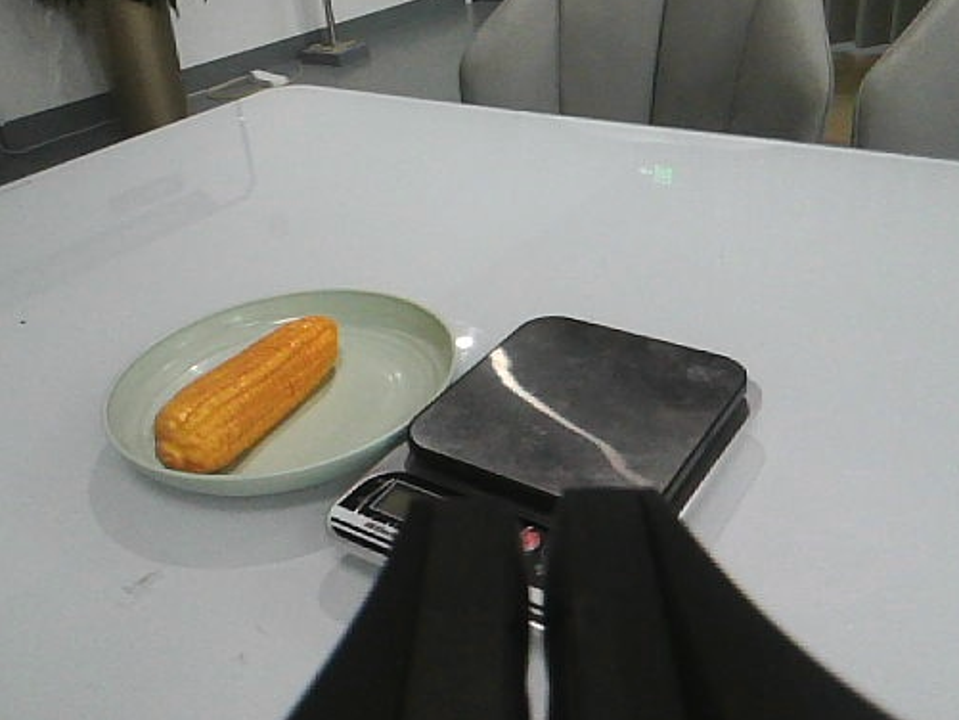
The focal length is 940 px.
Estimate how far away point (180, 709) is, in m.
0.377
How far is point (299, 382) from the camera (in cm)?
53.6
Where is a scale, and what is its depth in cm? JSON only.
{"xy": [577, 403], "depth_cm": 47.5}
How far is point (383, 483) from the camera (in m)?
0.452
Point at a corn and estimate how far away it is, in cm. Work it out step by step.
Position in the image: (205, 427)
Edges: (226, 363), (274, 427)
Size in pixels = √((274 − 226)² + (427 − 363)²) = 80 px
Physical size ≈ 4.4 cm
Distance from the camera = focal length × physical size ÷ size in pixels = 940 × 4.4 ÷ 80 = 51.7 cm
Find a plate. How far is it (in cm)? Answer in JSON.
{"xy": [397, 347], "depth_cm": 59.2}
